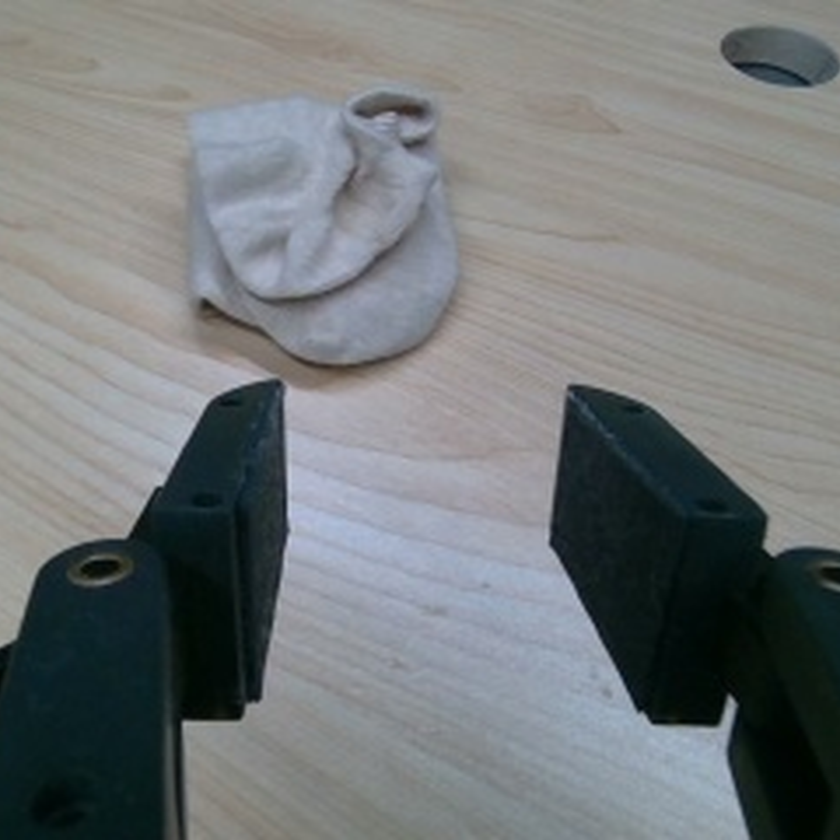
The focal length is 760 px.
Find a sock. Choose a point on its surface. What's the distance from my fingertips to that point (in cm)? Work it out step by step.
Where the fingertips would meet: pixel (418, 478), depth ~ 11.2 cm
Sock: pixel (320, 229), depth ~ 21.9 cm
Forward = object depth - fingertip depth = 21.9 - 11.2 = 10.7 cm
Right of the fingertips ~ -2.0 cm
Down from the fingertips ~ -6.4 cm
Total distance = sqrt(forward**2 + right**2 + down**2) = sqrt(10.7**2 + (-2.0)**2 + (-6.4)**2) = 12.6 cm
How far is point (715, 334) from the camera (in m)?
0.23
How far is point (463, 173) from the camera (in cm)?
28.1
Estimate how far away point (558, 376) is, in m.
0.23
